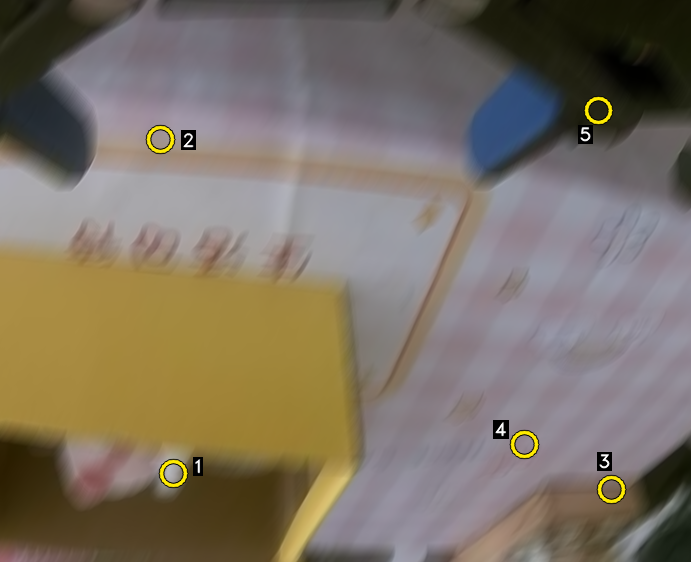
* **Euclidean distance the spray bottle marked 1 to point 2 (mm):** 212
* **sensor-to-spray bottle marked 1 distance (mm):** 361
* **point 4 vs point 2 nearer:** point 2
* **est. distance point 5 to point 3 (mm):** 662
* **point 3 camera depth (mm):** 624
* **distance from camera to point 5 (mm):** 83
